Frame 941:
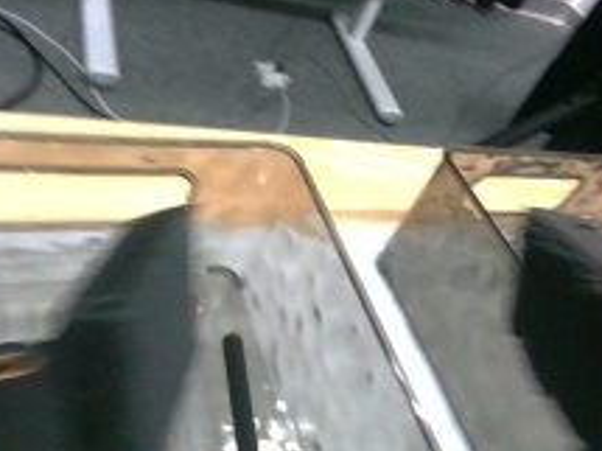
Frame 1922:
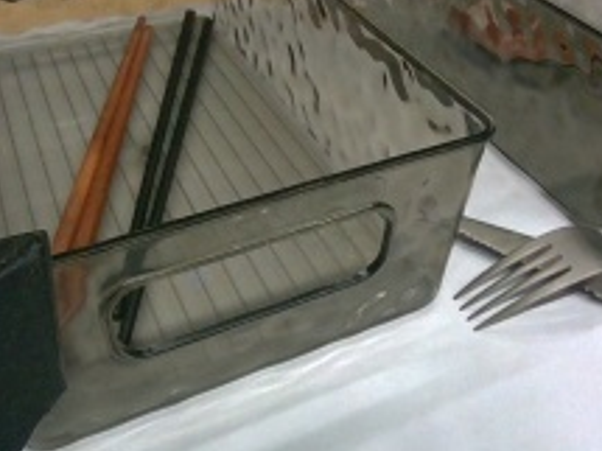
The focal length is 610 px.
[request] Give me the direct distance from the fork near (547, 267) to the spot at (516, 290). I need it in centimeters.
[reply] 1.4 centimeters
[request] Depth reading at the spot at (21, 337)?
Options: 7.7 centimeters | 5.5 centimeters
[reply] 7.7 centimeters
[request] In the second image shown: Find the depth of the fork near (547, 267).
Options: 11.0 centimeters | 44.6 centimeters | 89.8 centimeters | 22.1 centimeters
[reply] 22.1 centimeters
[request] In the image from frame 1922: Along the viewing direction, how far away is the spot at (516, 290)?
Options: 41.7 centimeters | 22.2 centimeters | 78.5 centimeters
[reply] 22.2 centimeters
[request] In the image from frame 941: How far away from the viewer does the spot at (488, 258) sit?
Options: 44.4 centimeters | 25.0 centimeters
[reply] 25.0 centimeters
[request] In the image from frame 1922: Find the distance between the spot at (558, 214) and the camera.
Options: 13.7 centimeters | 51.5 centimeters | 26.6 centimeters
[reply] 26.6 centimeters
